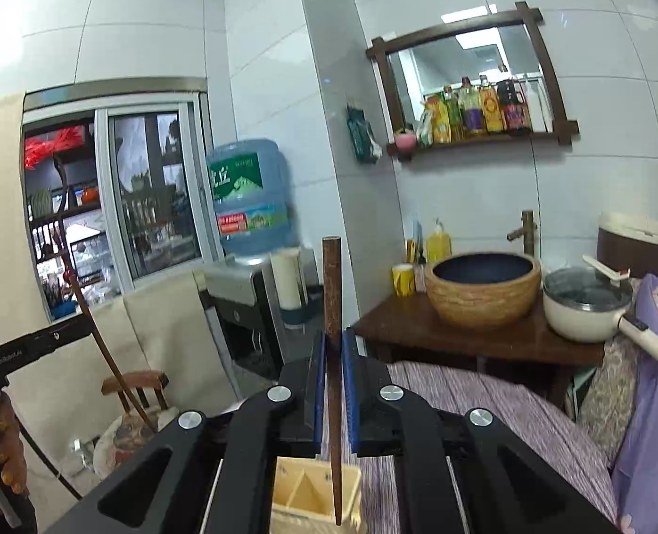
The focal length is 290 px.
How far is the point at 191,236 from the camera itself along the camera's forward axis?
107.6 cm

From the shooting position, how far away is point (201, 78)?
3.165 feet

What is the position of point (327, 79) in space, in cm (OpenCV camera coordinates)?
(-0.5, -63.5, 83.8)

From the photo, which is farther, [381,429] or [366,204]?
[366,204]

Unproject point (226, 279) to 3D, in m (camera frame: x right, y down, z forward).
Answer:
(-0.342, 0.040, 0.922)

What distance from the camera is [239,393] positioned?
116.8cm

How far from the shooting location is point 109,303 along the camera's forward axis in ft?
2.533

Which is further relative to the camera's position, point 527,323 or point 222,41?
point 222,41

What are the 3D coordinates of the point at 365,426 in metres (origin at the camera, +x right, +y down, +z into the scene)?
(0.010, 0.043, 0.069)

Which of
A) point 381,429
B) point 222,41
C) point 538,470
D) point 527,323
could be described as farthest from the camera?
point 222,41

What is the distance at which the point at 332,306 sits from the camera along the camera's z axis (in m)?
0.113

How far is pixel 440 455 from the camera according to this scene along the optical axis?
52 mm

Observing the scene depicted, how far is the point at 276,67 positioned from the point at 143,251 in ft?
2.795

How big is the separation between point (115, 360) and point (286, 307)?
653mm

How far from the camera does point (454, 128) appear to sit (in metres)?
0.881

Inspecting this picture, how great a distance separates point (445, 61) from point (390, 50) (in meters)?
0.240

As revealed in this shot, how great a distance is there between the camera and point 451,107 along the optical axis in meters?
0.855

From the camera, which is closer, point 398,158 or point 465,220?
point 465,220

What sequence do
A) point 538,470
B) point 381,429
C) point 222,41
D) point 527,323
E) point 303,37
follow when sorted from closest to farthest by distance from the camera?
point 538,470
point 381,429
point 527,323
point 303,37
point 222,41

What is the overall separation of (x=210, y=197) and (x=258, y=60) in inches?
23.89

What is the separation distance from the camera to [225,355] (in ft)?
3.692

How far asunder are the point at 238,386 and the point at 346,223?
0.838 m

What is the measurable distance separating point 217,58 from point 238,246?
91.3 cm
